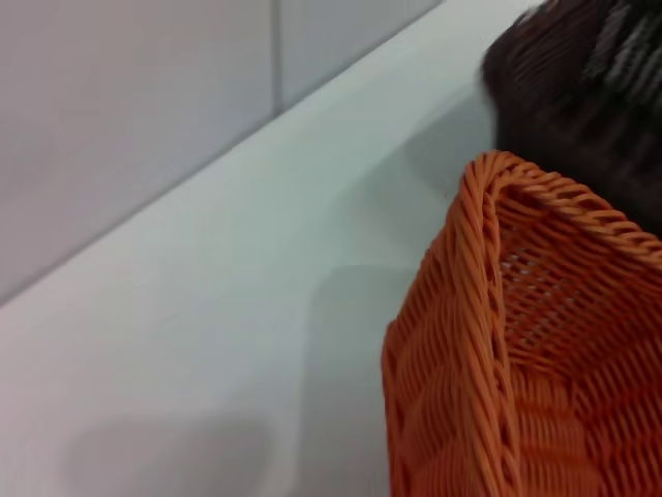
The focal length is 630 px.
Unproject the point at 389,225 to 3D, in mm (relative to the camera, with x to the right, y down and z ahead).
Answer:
(47, -19, 457)

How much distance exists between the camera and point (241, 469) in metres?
0.35

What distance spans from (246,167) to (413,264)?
0.14 meters

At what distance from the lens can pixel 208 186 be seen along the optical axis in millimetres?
455

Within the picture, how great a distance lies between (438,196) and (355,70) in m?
0.15

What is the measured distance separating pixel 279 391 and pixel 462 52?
0.36m

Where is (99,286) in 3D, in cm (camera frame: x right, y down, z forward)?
(-14.4, 2.2, 40.6)

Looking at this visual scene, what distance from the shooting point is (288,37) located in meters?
0.45

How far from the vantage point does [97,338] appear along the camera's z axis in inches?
15.21

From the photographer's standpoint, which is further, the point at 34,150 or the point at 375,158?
the point at 375,158

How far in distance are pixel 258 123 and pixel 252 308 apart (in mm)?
160

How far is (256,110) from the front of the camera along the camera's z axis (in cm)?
47.4

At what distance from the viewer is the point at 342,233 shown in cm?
44.9

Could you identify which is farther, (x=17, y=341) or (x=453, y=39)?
(x=453, y=39)

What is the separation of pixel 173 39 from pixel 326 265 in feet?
0.56

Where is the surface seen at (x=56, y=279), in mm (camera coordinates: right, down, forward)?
(-173, 18, 410)

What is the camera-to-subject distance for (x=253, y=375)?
37.6cm

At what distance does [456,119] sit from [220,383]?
295 mm

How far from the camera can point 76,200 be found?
1.255 ft

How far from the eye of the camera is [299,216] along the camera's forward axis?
449 millimetres
